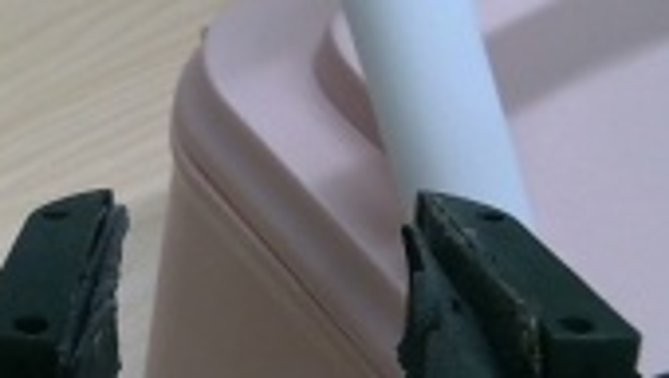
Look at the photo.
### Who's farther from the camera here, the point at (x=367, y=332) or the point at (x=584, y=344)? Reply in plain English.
Measured from the camera, the farther of the point at (x=367, y=332) and the point at (x=584, y=344) is the point at (x=367, y=332).

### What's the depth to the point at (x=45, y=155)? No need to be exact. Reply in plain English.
The point at (x=45, y=155) is at a depth of 32 cm.

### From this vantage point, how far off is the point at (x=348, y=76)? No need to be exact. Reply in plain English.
Measured from the camera, the point at (x=348, y=76) is 16 cm away.

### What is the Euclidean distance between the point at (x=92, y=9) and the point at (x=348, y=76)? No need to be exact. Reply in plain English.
Between the point at (x=92, y=9) and the point at (x=348, y=76), the distance is 26 cm.

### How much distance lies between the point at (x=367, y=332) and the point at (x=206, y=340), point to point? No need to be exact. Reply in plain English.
In the real scene, the point at (x=367, y=332) and the point at (x=206, y=340) are separated by 7 cm, point to point.

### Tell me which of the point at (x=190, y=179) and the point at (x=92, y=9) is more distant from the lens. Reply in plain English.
Between the point at (x=190, y=179) and the point at (x=92, y=9), the greater distance from the camera belongs to the point at (x=92, y=9).

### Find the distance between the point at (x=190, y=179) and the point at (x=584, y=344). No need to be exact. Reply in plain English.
Going straight from the point at (x=190, y=179) to the point at (x=584, y=344) covers 11 cm.

